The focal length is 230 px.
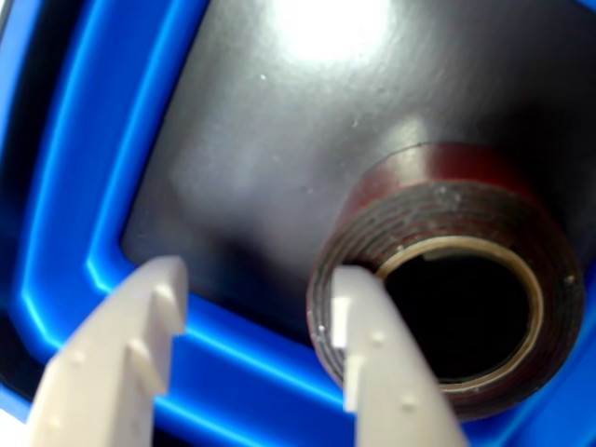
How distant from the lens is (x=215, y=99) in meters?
0.125

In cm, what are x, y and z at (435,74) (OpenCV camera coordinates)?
(6.9, -7.2, 10.9)

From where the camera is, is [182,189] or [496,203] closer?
[496,203]

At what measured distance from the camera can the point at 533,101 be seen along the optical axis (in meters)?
0.107

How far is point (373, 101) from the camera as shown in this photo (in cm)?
11.6

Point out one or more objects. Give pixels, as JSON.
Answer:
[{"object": "roll", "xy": [448, 297]}]

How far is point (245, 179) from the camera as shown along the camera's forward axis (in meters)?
0.133

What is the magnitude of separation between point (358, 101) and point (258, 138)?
0.183 ft

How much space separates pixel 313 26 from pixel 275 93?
1.37 inches

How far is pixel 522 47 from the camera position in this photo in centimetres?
10.2

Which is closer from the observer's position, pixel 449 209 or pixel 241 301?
pixel 449 209

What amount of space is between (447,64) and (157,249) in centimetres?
19.1

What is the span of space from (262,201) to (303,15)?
0.094 metres

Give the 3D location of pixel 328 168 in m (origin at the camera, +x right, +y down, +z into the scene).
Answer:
(0.020, -0.030, 0.126)

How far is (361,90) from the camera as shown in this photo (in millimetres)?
115

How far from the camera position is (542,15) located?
0.318ft

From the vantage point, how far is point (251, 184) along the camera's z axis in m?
0.133
